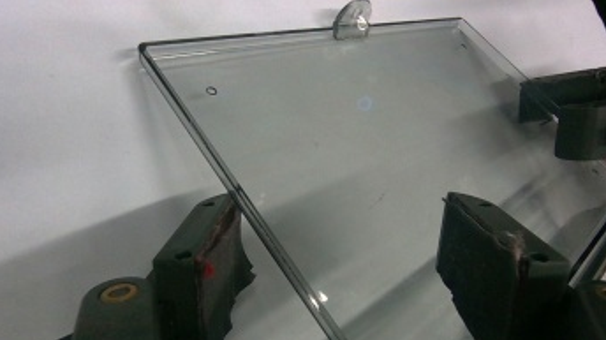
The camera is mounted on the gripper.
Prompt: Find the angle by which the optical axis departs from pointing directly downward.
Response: 38°

